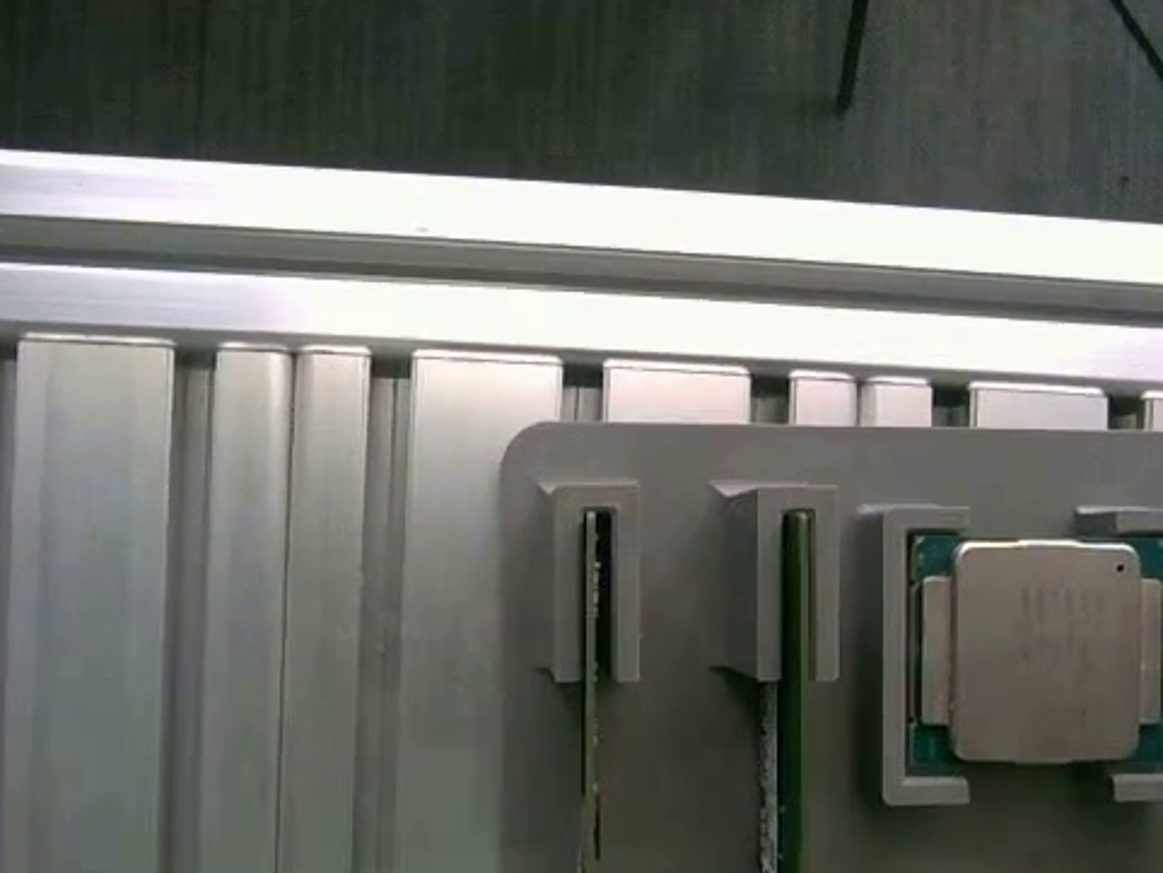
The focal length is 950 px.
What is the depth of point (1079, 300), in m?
0.21
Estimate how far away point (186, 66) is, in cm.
101.7
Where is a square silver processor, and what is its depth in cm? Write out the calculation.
Position in the image: (1045, 611)
Endpoints: (1047, 541), (1047, 763)
Size in pixels = 763 − 541 = 222 px
True size ≈ 4.3 cm
Distance from the camera = focal length × true size / size in pixels = 950 × 4.3 / 222 = 18.4 cm
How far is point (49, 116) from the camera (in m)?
1.00
